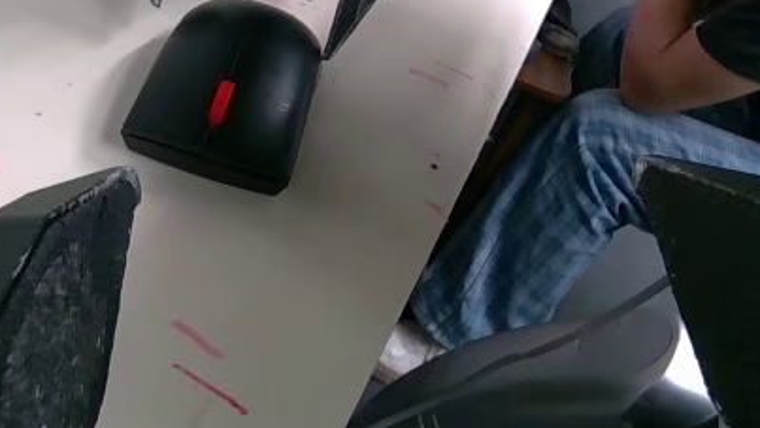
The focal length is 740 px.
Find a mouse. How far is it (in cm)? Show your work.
Position in the image: (219, 112)
Edges: (154, 65), (308, 113)
Span in the image = sqrt((308 - 154)^2 + (113 - 65)^2) = 161 px
Physical span: about 5.6 cm
Distance = focal length * physical span / span in the image = 740 * 5.6 / 161 = 25.7 cm
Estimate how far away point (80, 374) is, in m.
0.079
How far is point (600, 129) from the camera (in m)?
0.942
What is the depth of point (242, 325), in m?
0.206
